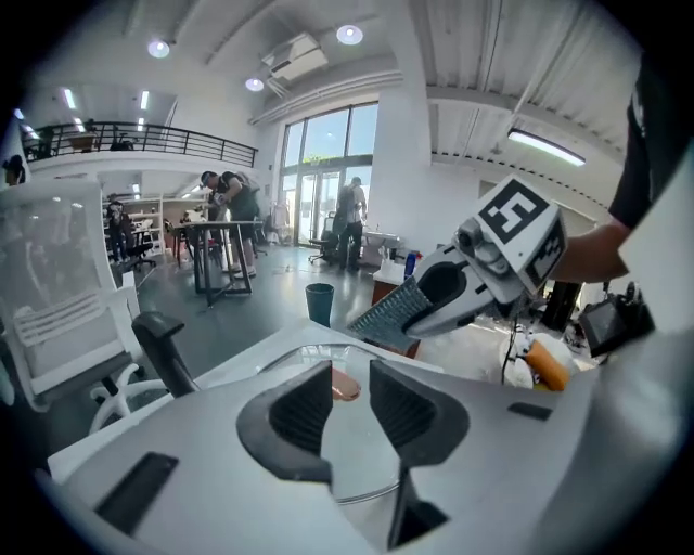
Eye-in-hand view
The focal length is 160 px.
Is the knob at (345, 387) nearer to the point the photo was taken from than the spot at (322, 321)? Yep.
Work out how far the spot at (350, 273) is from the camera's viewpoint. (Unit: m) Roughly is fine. 2.92 meters.
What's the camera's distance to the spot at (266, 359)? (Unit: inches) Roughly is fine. 12 inches.
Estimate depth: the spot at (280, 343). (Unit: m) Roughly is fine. 0.37 meters.
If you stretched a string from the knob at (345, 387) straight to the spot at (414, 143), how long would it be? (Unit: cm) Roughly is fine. 412 centimeters.
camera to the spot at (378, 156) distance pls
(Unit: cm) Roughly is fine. 307 centimeters.
